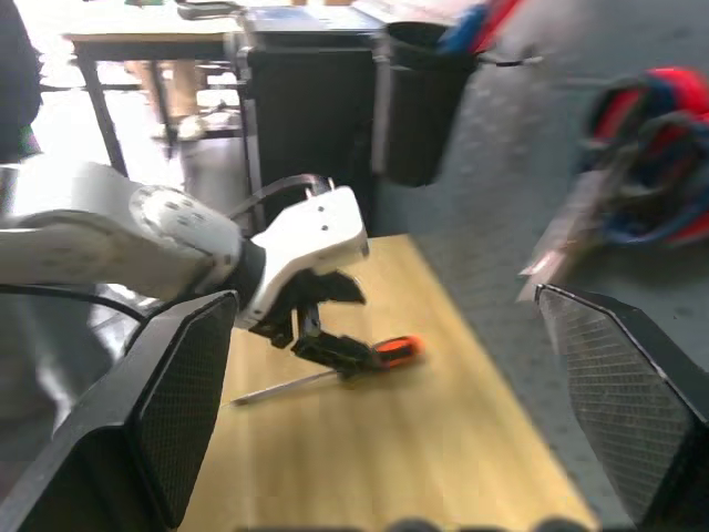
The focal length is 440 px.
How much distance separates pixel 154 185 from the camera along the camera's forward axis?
0.250 metres

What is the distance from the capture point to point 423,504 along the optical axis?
316 millimetres

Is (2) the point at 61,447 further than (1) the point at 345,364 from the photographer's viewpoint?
No

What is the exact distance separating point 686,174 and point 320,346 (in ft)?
0.761

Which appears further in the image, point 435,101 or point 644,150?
point 435,101

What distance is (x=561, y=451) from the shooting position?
0.340 metres

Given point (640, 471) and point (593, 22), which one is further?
point (593, 22)

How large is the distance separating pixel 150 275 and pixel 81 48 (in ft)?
3.565

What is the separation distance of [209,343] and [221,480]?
290mm

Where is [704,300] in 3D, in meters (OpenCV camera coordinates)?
(0.180, 0.017, 0.219)

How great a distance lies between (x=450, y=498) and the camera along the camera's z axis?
12.61 inches

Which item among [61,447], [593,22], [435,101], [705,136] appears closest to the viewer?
[61,447]

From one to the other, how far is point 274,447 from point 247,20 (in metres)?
0.711

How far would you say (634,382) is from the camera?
0.070m

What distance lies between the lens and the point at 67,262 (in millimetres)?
211

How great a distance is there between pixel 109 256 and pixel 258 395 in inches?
8.20

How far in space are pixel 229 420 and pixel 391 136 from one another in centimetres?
27.1

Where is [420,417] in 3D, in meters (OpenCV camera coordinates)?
(0.061, 0.130, 0.374)

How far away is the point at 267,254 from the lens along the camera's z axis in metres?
0.284

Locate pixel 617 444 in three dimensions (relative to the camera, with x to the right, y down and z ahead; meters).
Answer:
(0.046, 0.031, 0.074)

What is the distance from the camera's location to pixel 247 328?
28.7cm

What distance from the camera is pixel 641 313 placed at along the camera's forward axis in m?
0.078

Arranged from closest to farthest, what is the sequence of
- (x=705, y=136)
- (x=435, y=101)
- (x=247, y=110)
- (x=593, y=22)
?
(x=705, y=136), (x=593, y=22), (x=435, y=101), (x=247, y=110)
